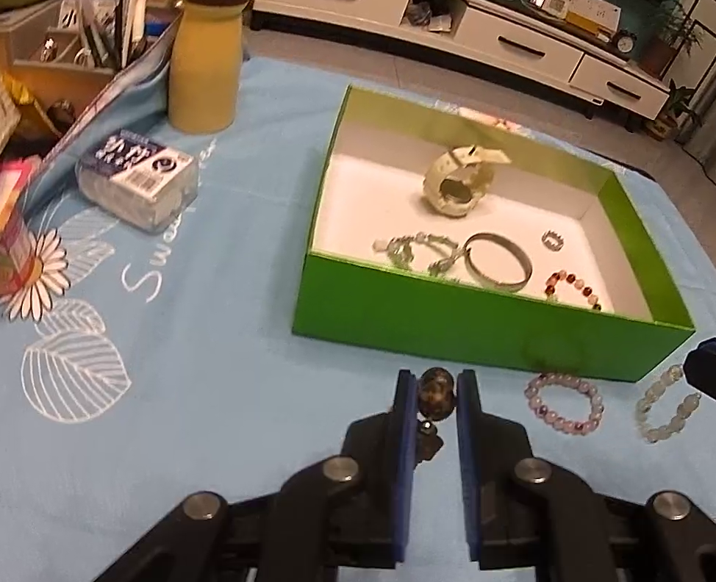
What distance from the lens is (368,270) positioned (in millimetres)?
227

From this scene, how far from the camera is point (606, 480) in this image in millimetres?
250

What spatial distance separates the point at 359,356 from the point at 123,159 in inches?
8.74

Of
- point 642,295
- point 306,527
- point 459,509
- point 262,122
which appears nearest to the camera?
point 306,527

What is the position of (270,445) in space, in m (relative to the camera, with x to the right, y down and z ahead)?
(-0.049, 0.082, 0.229)

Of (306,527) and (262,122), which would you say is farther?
(262,122)

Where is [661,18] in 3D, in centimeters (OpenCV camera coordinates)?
(153.3, -144.5, 164.3)

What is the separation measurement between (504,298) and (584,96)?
2.082 metres

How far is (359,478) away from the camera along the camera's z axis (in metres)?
0.080

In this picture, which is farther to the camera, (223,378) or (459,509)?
(223,378)

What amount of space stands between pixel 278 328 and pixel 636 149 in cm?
227.6

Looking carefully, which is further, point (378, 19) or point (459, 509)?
point (378, 19)

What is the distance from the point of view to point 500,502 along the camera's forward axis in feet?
0.242

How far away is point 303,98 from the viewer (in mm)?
461

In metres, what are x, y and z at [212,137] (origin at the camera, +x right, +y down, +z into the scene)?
(-0.137, -0.136, 0.382)

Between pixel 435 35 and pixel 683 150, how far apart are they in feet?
5.956

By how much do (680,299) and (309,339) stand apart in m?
0.270

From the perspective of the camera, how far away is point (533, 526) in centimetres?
6.7

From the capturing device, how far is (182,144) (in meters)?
0.367

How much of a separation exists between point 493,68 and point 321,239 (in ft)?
6.012

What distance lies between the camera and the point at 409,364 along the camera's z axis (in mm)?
283

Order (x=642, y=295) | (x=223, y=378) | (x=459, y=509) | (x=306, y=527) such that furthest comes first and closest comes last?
(x=642, y=295), (x=223, y=378), (x=459, y=509), (x=306, y=527)

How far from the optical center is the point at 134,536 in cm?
17.8
